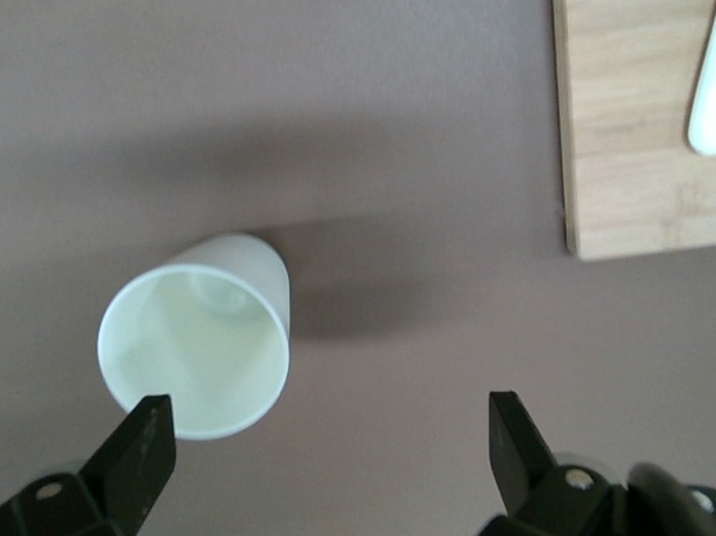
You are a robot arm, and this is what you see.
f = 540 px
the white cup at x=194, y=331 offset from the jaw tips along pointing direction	10 cm
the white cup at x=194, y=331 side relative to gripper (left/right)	left
